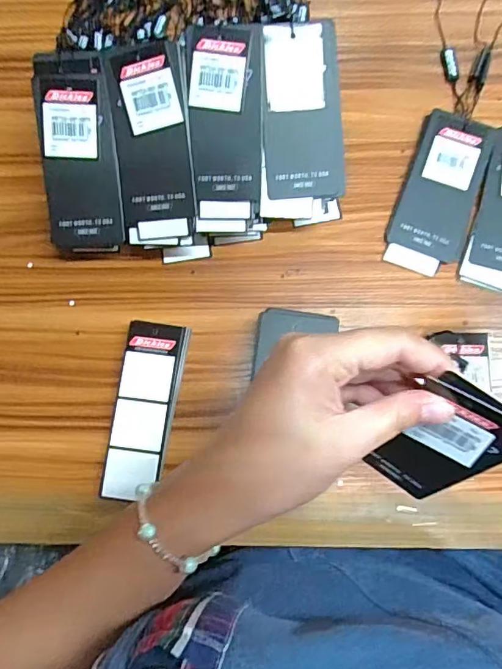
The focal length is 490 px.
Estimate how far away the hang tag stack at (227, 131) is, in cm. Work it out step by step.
Edges: (223, 26), (223, 236)
Physical size: about 14.4 cm
Size in pixels = 236 - 26 = 210 px
Distance = focal length * physical size / size in pixels = 490 * 14.4 / 210 = 33.6 cm
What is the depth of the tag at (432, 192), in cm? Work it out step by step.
Edges: (465, 118), (413, 271)
Physical size: about 11.9 cm
Size in pixels = sqrt((465 - 413)^2 + (271 - 118)^2) = 162 px
Distance = focal length * physical size / size in pixels = 490 * 11.9 / 162 = 36.0 cm
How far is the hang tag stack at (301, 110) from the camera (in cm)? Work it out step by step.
Edges: (305, 23), (301, 225)
Physical size: about 13.9 cm
Size in pixels = sqrt((305 - 301)^2 + (225 - 23)^2) = 202 px
Distance = focal length * physical size / size in pixels = 490 * 13.9 / 202 = 33.7 cm
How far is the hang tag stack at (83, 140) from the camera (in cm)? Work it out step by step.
Edges: (65, 53), (91, 252)
Physical size: about 13.8 cm
Size in pixels = sqrt((91 - 65)^2 + (252 - 53)^2) = 201 px
Distance = focal length * physical size / size in pixels = 490 * 13.8 / 201 = 33.6 cm
